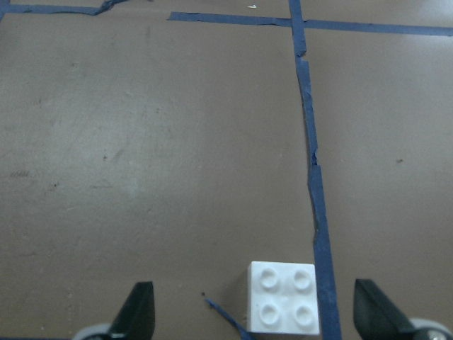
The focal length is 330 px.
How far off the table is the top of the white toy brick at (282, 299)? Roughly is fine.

1 in

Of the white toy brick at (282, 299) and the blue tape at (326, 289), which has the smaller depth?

the white toy brick

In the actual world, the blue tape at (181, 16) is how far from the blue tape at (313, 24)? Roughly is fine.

4 in

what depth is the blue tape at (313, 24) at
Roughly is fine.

11 in

